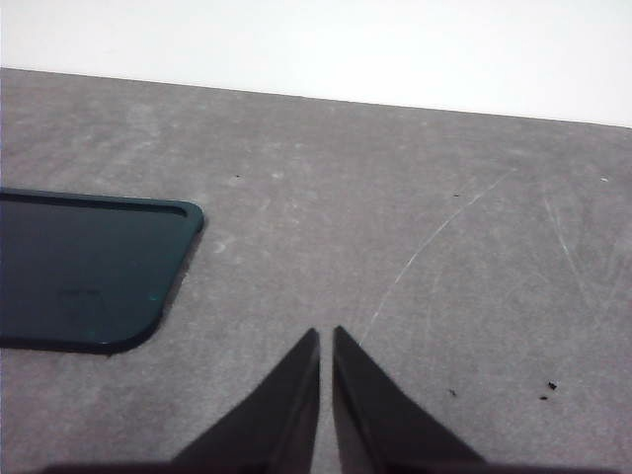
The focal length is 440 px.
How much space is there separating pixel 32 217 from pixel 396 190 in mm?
323

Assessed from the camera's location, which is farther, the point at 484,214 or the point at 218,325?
the point at 484,214

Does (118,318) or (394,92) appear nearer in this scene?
(118,318)

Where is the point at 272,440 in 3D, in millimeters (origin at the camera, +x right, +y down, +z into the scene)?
(-8, 33, 72)

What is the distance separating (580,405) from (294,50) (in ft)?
1.870

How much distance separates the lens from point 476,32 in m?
0.630

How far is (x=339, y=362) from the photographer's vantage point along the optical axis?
10.0cm

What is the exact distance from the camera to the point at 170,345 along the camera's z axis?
26.4 centimetres

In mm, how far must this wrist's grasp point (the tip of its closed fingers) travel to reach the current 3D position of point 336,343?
12

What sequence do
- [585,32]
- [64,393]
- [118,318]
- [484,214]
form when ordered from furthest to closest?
[585,32], [484,214], [118,318], [64,393]

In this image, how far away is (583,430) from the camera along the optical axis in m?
0.240

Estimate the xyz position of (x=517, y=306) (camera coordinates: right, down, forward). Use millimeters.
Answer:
(139, 51, 321)

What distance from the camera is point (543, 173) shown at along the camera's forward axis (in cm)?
52.5

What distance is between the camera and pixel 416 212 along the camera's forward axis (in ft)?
1.383

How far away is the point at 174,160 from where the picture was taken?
46.7 centimetres

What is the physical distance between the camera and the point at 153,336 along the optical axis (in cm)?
26.8

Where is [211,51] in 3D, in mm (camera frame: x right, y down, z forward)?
(-164, -269, 653)

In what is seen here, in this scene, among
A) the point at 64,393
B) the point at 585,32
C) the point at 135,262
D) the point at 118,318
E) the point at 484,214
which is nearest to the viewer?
the point at 64,393

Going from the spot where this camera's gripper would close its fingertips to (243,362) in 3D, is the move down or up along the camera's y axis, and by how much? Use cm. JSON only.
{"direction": "down", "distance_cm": 4.4}

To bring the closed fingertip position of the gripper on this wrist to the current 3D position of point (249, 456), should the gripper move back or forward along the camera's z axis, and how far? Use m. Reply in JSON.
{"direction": "back", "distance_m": 0.055}

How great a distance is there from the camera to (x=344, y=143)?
0.551 metres

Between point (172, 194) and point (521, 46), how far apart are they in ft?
1.742

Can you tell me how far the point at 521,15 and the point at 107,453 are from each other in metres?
0.686

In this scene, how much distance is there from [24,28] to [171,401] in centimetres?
66.4

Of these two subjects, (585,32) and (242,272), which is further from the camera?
(585,32)

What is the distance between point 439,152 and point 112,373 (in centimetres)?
44.2

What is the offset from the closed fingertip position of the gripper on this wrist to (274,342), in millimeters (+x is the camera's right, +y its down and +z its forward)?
(-32, 36, 149)
